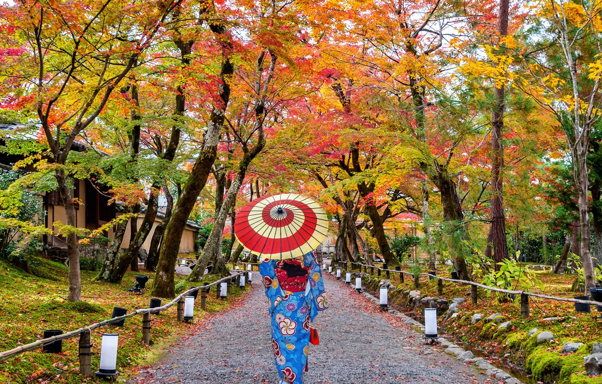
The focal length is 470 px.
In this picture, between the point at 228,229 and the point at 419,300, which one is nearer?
the point at 419,300

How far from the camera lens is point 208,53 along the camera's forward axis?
11747 millimetres

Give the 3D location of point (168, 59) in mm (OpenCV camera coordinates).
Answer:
(-3013, -2995, 10603)

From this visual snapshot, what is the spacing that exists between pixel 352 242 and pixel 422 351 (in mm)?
20034

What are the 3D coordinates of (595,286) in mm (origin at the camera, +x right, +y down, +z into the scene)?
(5402, 1726, 8799)

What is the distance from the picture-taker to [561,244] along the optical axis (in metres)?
25.4

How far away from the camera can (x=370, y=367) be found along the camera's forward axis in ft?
22.2

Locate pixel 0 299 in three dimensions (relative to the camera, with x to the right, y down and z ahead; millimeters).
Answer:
(-5775, 2061, 8957)

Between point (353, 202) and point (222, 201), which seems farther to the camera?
point (353, 202)

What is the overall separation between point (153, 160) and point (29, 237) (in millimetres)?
3951

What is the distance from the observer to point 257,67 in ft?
46.5

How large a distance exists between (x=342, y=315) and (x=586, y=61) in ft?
27.1

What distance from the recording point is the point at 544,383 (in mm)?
6126

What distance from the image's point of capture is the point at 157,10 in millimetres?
7742

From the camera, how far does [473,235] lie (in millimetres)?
11260

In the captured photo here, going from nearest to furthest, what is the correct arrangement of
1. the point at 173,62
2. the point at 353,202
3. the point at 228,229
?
the point at 173,62, the point at 353,202, the point at 228,229

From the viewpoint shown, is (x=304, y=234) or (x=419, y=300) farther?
(x=419, y=300)

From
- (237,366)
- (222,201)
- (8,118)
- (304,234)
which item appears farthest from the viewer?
(222,201)

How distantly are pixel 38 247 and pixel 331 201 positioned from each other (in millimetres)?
16742

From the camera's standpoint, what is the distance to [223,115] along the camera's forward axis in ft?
40.1

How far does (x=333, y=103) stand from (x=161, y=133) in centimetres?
656

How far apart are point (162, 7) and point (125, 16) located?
2.15 feet

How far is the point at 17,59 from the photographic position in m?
7.66
